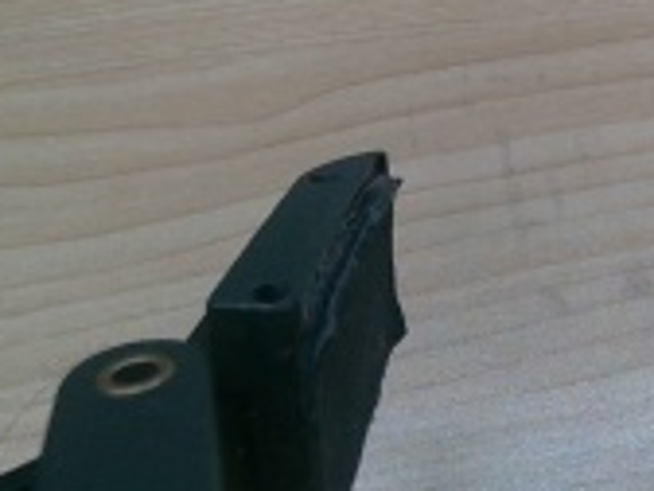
- Give the range difference of pixel (x=574, y=44) relative to pixel (x=258, y=340).
- 4.3 inches
- Estimate how far from the lens pixel (x=60, y=453) is.
- 2.6 inches
- How far does the camera sit from pixel (x=511, y=348)?
- 6.1 inches
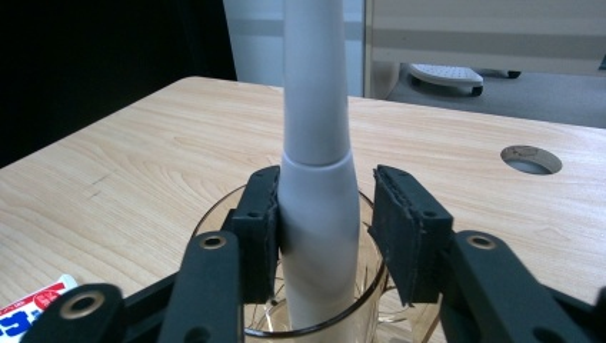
- Give the range difference of pixel (x=413, y=102) relative to pixel (x=220, y=140).
- 47.4 inches
- Estimate how far from the lens pixel (x=450, y=115) is.
- 14.9 inches
- How far does the camera sit from the toothbrush at (x=315, y=177)?
- 3.1 inches
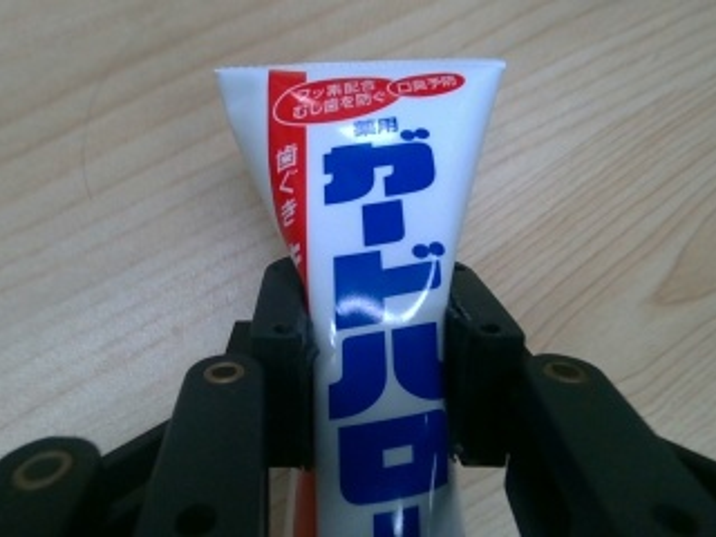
- Give the range difference of pixel (x=705, y=157) relative to the pale wooden desk at (x=7, y=202).
- 1.4 inches
- Estimate how far from the lens the white toothpaste tube at (x=377, y=269) is.
- 3.3 inches
- How far does the camera sit from pixel (x=262, y=92)?
- 3.3 inches
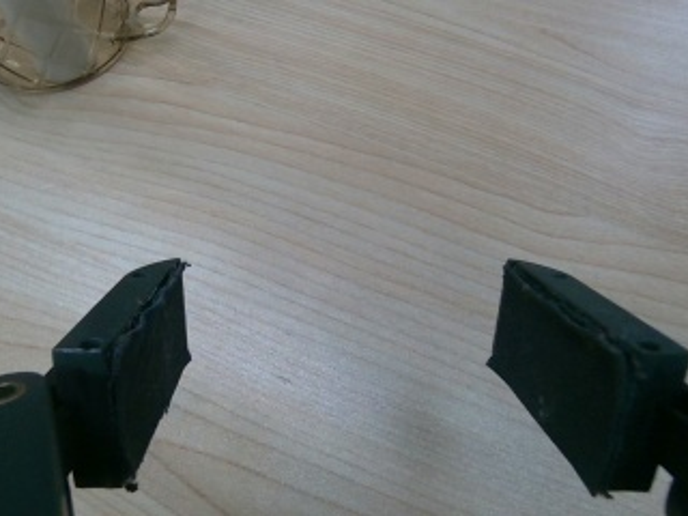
- Give the range difference of pixel (x=115, y=123) relative to pixel (x=357, y=459).
- 2.0 inches
- Estimate how far from the lens the cup at (x=48, y=41) is.
- 6.8 inches
- How far does the camera sit from pixel (x=461, y=130)?
- 7.5 inches
